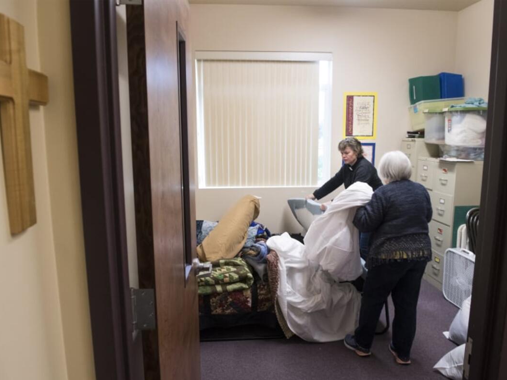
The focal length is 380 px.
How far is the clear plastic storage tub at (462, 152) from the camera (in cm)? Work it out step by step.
Opposite edges: (441, 151), (484, 154)
Actual size ≈ 37.8 cm
Apparent size = √((484 - 441)² + (154 - 151)²) = 43 px
Depth = focal length × actual size / apparent size = 380 × 37.8 / 43 = 334.0 cm
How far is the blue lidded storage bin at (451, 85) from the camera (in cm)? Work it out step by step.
Opposite edges: (451, 72), (451, 98)
Actual size ≈ 25.8 cm
Apparent size = 98 - 72 = 26 px
Depth = focal length × actual size / apparent size = 380 × 25.8 / 26 = 377.1 cm
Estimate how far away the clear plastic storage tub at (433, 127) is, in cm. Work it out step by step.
Opposite edges: (434, 110), (435, 143)
Actual size ≈ 31.6 cm
Apparent size = √((435 - 434)² + (143 - 110)²) = 33 px
Depth = focal length × actual size / apparent size = 380 × 31.6 / 33 = 363.9 cm
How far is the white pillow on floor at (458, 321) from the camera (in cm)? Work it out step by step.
Opposite edges: (471, 297), (446, 337)
Actual size ≈ 31.5 cm
Apparent size = √((471 - 446)² + (337 - 297)²) = 47 px
Depth = focal length × actual size / apparent size = 380 × 31.5 / 47 = 254.7 cm
